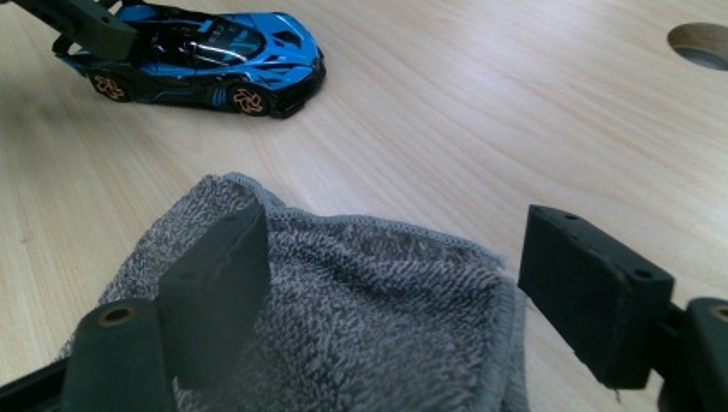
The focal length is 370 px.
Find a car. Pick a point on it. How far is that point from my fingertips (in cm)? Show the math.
Where the fingertips would meet: at (393, 227), depth: about 11.2 cm
Car: at (206, 66), depth: about 20.4 cm
Forward = object depth - fingertip depth = 20.4 - 11.2 = 9.2 cm
Right of the fingertips: about -9.5 cm
Down from the fingertips: about -8.3 cm
Straight-line distance = sqrt(forward^2 + right^2 + down^2) = sqrt(9.2^2 + (-9.5)^2 + (-8.3)^2) = 15.6 cm
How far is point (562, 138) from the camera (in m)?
0.191
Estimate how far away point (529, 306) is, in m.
0.140
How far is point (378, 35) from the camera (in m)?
0.250
